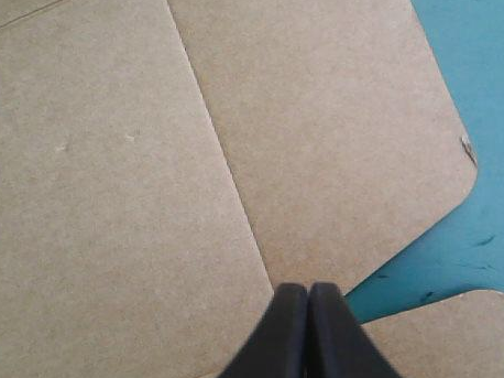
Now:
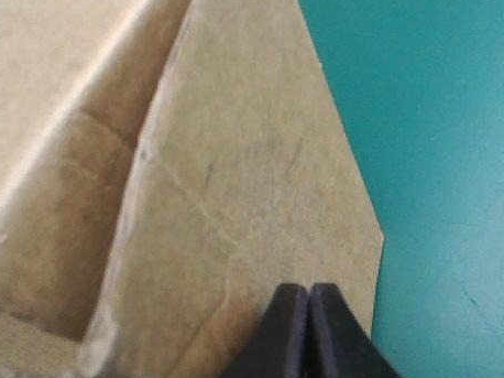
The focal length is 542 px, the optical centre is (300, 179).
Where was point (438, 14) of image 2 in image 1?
out of view
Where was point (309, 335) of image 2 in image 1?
on the gripper
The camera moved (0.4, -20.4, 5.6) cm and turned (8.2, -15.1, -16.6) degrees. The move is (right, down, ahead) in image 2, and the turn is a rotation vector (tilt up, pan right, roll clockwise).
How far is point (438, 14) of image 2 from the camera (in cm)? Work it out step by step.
In image 1: out of view, so can't triangulate
Depth ≈ 29.3 cm
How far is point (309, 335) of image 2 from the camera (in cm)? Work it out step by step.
In image 1: it moves with the camera, so can't triangulate
Depth ≈ 10.1 cm
